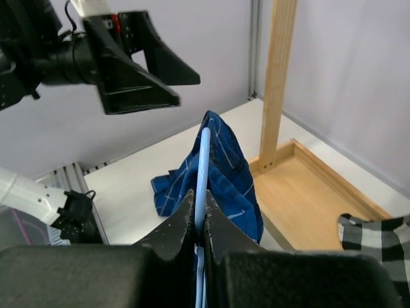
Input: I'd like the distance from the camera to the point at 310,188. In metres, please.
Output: From the lens, the point at 310,188 is about 0.719 m away.
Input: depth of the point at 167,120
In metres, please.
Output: The camera sees the point at 167,120 at a depth of 0.974 m.
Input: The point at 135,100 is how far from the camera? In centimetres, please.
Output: Looking through the camera, the point at 135,100 is about 28.8 cm away.
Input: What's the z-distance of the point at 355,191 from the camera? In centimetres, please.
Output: The point at 355,191 has a depth from the camera of 64.7 cm.
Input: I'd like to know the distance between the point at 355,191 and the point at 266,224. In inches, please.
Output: Measured point to point, the point at 355,191 and the point at 266,224 are 9.3 in apart.
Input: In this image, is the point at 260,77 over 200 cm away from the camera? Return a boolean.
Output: false
